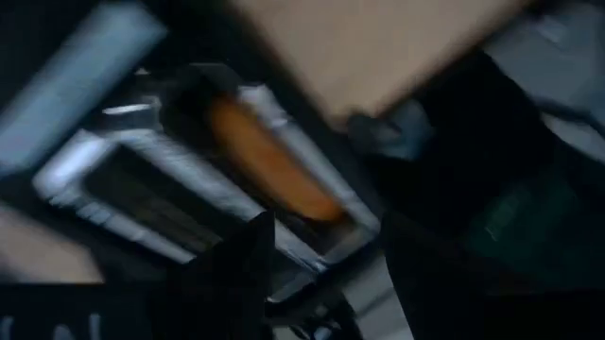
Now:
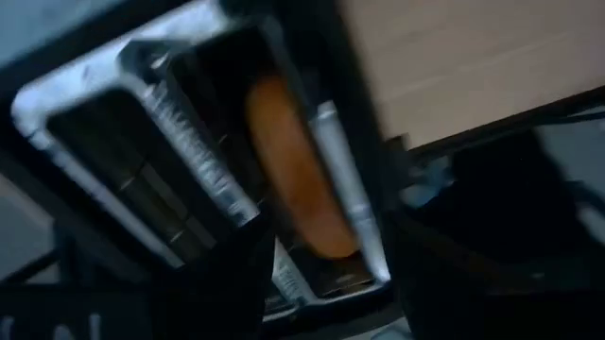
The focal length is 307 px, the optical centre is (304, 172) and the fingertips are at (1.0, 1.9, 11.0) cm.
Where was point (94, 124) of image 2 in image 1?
[113, 178]
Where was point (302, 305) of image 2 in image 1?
[309, 265]
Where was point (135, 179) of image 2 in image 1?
[157, 214]
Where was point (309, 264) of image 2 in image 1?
[303, 232]
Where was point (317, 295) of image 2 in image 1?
[319, 254]
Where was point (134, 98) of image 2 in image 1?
[132, 150]
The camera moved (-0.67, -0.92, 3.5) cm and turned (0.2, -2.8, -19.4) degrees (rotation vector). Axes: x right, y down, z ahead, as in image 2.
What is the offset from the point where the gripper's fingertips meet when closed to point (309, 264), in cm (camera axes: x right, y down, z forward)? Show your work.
Same point in image 1: (303, 232)
Lens distortion: small
With the camera's turn undone = (303, 232) rotated by (-0.2, 2.8, 19.4) degrees = (298, 232)
Shift in y = 232 - 264 = -32 px
Pixels from centre = 232 - 172 = 60 px
Depth = (focal length · move down - pixels from centre · move ahead) / shift = (307 · (-0.92) - 60 · 3.5) / (-32) = (-282.44 - 210) / (-32) = -492.44 / (-32) = 15.4 cm
Right of the camera = (x - centre x) · depth / focal length = (309 - 304) · 15.4 / 307 = 0.3 cm
Down from the camera = (y - centre y) · depth / focal length = (264 - 172) · 15.4 / 307 = 4.6 cm
From the fingertips = (right, down, depth) - fingertips = (0.3, 4.6, 15.4) - (1.0, 1.9, 11.0) = (-0.7, 2.7, 4.4) cm
Between the fingers? no
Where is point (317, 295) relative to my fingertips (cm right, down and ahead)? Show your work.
Same point in image 1: (319, 254)
Lens distortion: small
With the camera's turn undone = (319, 254) rotated by (-0.2, 2.8, 19.4) degrees = (305, 258)
Shift in y = 258 - 295 = -37 px
Pixels from centre = 258 - 172 = 86 px
Depth = (focal length · move down - pixels from centre · move ahead) / shift = (307 · (-0.92) - 86 · 3.5) / (-37) = (-282.44 - 301) / (-37) = -583.44 / (-37) = 15.8 cm
Right of the camera = (x - centre x) · depth / focal length = (317 - 304) · 15.8 / 307 = 0.7 cm
Down from the camera = (y - centre y) · depth / focal length = (295 - 172) · 15.8 / 307 = 6.3 cm
From the fingertips = (right, down, depth) - fingertips = (0.7, 6.3, 15.8) - (1.0, 1.9, 11.0) = (-0.3, 4.4, 4.8) cm
Between the fingers? no
